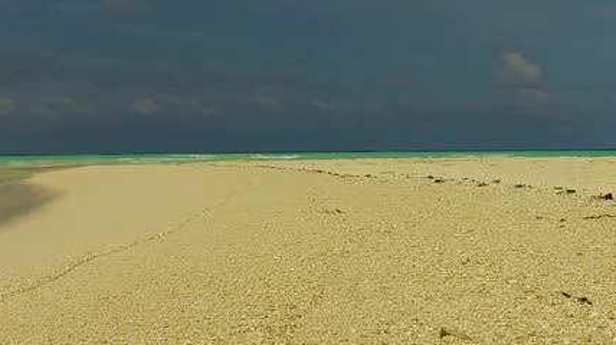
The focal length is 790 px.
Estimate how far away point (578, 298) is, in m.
7.729
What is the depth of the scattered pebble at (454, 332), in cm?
687.5
